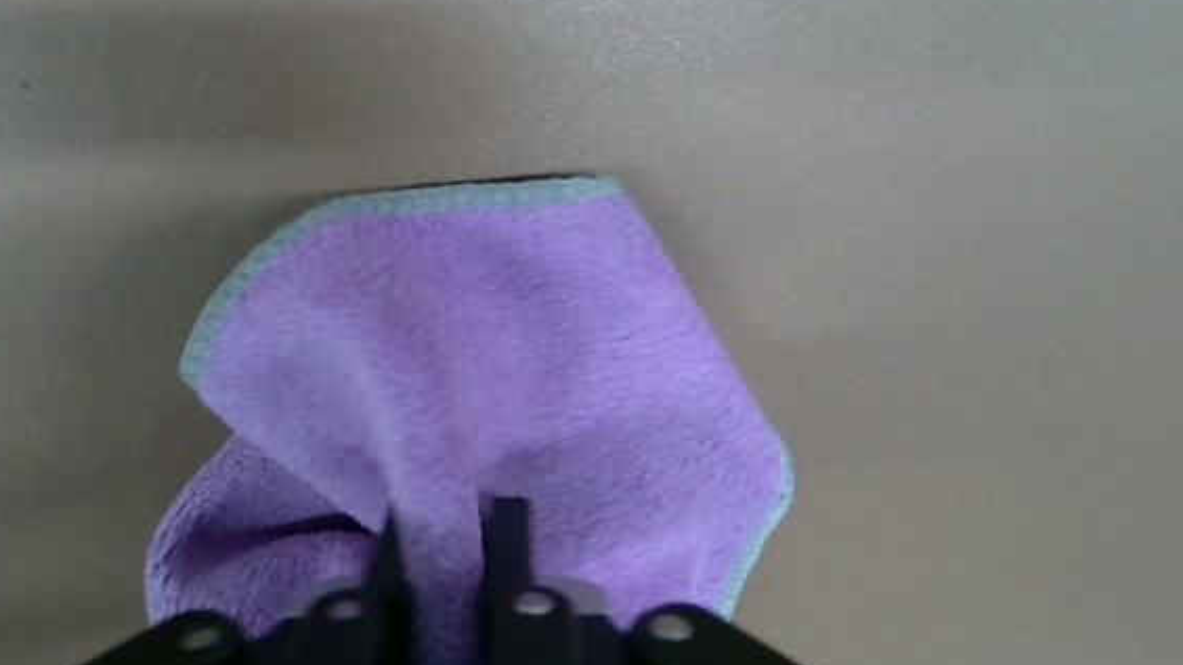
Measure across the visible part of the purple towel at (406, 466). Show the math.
Real span ≈ 12.2 cm
Edge pixels: (148, 590), (706, 323)
Span in pixels = √((706 - 148)² + (590 - 323)²) = 619 px
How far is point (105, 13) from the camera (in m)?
0.156
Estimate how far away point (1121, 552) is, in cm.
21.7
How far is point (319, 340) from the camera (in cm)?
14.4
